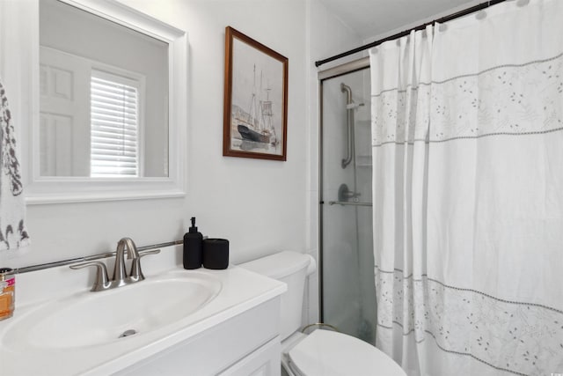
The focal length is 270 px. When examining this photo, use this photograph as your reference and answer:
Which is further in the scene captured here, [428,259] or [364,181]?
[364,181]

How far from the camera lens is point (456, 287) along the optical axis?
3.84 feet

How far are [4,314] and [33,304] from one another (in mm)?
91

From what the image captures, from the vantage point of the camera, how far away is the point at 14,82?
722 millimetres

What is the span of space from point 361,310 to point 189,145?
4.71ft

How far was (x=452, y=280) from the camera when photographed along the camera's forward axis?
1180mm

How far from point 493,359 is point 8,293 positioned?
1.67 metres

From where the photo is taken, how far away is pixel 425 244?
128 cm

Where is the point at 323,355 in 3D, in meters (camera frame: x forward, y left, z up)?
(1.10, -0.17, -0.69)

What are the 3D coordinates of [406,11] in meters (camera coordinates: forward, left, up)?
(1.89, -0.88, 1.25)

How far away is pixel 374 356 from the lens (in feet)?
3.56

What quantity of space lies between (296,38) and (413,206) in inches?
47.1

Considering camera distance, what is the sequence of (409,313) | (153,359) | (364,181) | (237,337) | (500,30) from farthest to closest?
(364,181)
(409,313)
(500,30)
(237,337)
(153,359)

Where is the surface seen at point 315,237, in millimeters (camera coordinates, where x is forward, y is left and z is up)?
(1775, -225, -327)

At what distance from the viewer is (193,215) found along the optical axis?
3.68ft

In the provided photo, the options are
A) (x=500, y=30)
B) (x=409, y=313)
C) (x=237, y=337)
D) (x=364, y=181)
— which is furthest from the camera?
(x=364, y=181)

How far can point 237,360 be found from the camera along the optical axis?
0.75 metres

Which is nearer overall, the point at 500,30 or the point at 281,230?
the point at 500,30

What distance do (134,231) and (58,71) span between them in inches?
21.3

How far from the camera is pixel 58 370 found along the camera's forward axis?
0.47 m

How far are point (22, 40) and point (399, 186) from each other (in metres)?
1.52

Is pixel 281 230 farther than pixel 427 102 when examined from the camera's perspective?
Yes

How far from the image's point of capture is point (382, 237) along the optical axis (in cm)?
139
